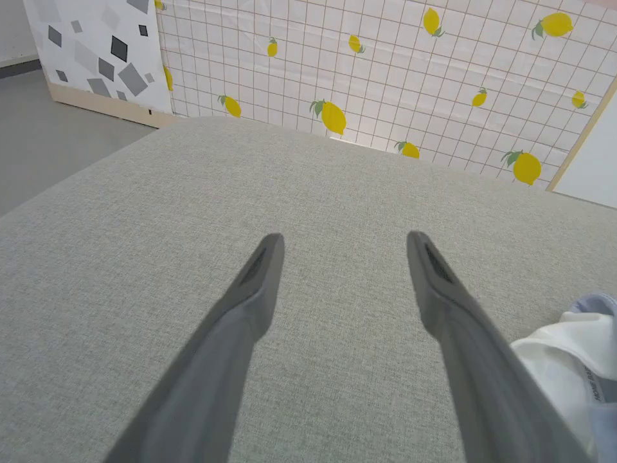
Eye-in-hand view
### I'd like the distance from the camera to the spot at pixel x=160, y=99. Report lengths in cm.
110.1

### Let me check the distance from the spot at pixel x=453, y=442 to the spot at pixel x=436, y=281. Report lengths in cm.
14.7

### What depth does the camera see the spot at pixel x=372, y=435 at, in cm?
17.3

